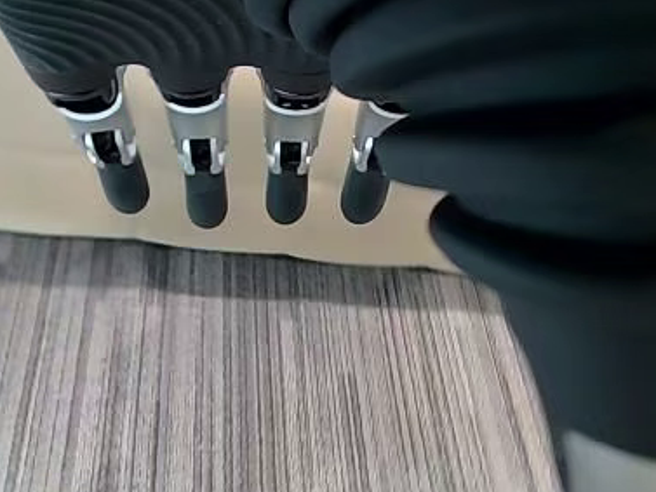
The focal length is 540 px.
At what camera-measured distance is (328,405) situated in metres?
0.611

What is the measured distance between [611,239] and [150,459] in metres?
0.553

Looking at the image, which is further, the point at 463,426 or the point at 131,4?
the point at 463,426

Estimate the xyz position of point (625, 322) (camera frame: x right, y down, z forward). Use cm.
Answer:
(3.6, 1.0, 6.9)

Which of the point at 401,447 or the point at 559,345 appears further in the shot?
the point at 401,447

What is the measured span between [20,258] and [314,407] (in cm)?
38.4

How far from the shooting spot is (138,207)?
0.590 ft

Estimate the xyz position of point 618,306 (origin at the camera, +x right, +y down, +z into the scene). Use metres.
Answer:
(0.034, 0.007, 0.068)

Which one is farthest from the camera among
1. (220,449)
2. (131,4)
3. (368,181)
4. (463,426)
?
(463,426)

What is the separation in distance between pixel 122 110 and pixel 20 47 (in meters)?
0.033

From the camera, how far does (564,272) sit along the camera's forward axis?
71 mm

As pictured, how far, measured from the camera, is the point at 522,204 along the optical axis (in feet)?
0.236

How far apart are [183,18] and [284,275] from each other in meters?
0.609

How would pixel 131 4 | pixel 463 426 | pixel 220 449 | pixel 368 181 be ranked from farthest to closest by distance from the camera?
pixel 463 426 → pixel 220 449 → pixel 368 181 → pixel 131 4

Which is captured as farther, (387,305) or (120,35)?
(387,305)

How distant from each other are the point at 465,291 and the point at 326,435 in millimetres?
289

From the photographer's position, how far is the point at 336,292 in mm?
701

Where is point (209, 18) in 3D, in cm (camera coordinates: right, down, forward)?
(-1.9, -3.7, 9.2)

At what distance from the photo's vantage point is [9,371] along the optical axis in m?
0.537

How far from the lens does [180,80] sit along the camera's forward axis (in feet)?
0.355

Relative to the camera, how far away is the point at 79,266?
623mm

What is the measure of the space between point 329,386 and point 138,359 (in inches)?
8.74

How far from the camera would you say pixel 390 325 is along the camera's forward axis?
2.277ft
